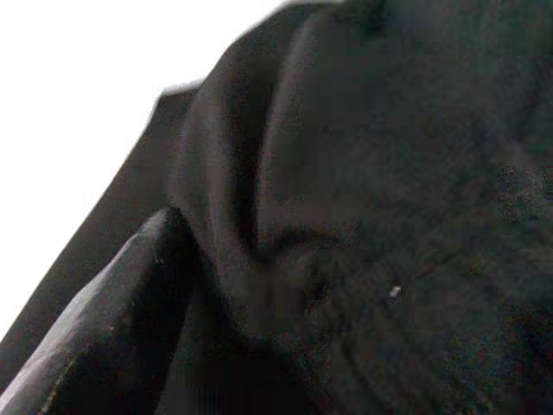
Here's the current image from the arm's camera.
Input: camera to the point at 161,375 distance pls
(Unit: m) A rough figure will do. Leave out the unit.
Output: 0.07
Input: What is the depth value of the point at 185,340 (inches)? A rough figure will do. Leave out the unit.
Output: 3
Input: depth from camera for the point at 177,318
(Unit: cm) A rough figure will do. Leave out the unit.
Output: 7
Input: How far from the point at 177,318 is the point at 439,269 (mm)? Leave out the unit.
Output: 53
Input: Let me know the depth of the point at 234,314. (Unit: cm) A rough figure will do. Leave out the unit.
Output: 8
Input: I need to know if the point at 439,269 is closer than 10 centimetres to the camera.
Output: yes
